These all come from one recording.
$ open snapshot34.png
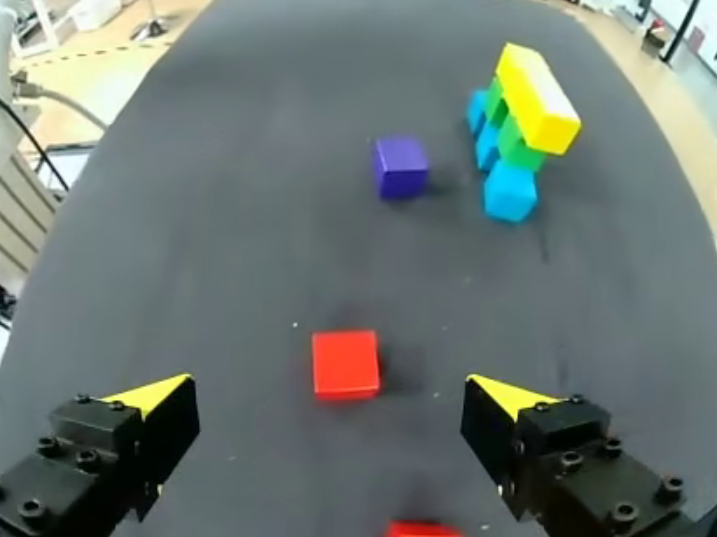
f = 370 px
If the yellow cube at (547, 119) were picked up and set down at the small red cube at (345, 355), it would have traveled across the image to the left.
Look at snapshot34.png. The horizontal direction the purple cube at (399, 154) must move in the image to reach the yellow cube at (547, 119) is right.
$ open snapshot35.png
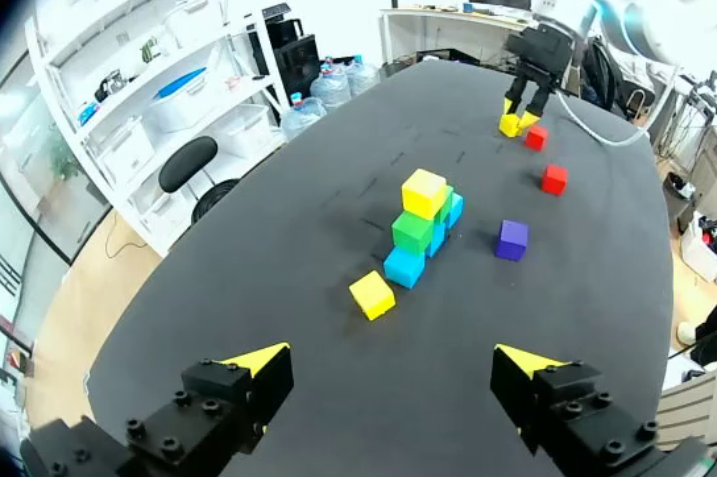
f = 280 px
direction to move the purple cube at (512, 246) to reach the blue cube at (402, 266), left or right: left
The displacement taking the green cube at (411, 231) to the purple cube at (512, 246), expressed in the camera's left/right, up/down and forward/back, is 109 mm right, 14 mm down and 24 mm forward.
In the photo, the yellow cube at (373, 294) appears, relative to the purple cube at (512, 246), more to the left.
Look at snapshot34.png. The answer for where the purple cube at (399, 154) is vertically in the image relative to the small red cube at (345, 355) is up.
